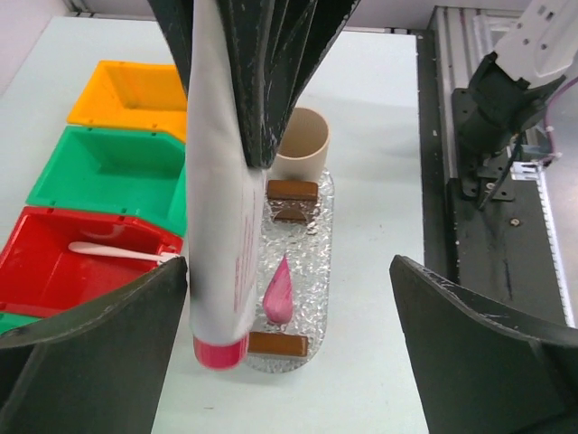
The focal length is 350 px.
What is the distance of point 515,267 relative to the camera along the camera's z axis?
17.25 inches

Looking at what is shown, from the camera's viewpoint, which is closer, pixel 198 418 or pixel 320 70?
pixel 198 418

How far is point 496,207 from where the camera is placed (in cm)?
47.5

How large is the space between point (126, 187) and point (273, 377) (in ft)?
1.090

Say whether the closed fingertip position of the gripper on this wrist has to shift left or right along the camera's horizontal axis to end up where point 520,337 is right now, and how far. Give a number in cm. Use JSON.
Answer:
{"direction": "right", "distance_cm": 4.7}

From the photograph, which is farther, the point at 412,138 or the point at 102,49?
the point at 102,49

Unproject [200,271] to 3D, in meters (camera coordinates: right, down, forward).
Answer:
(-0.035, 0.020, 0.137)

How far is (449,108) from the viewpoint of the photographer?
21.72 inches

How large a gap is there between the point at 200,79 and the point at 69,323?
0.076m

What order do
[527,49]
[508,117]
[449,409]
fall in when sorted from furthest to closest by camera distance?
[508,117] → [527,49] → [449,409]

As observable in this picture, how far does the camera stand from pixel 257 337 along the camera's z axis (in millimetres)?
336

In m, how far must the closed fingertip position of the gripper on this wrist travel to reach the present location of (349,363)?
0.297

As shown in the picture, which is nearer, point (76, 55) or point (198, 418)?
point (198, 418)

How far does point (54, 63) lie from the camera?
2.057 feet

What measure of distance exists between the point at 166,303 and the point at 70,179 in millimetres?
432

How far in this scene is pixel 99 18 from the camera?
0.679 m

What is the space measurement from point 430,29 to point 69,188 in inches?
26.80

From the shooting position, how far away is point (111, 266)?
0.456 meters

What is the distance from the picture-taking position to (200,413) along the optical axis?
382mm

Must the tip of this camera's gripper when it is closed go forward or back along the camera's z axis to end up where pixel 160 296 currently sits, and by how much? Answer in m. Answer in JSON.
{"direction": "back", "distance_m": 0.027}

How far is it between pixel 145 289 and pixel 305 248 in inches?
13.88

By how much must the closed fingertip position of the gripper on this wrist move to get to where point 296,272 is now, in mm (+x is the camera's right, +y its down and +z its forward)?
(8, 49, 295)

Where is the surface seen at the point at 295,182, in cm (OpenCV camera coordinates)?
(0.4, -4.4, 41.1)

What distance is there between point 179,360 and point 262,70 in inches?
15.16

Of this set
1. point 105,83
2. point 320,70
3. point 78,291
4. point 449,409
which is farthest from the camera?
point 320,70

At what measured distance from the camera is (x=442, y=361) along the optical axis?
9.9 centimetres

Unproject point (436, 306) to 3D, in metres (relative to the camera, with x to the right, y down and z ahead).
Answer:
(0.042, 0.025, 0.101)
